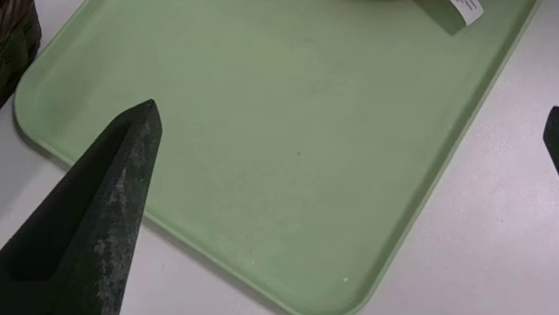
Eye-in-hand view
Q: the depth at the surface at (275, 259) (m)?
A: That's 0.331 m.
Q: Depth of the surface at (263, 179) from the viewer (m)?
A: I'd say 0.342 m.
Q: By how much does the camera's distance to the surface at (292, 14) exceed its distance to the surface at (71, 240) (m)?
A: Just about 0.284 m.
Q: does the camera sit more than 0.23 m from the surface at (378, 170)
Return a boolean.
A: true
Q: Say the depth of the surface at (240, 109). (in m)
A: Close to 0.354 m.
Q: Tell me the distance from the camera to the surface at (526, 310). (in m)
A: 0.318 m from the camera.
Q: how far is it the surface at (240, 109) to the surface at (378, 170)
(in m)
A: Somewhere around 0.102 m.
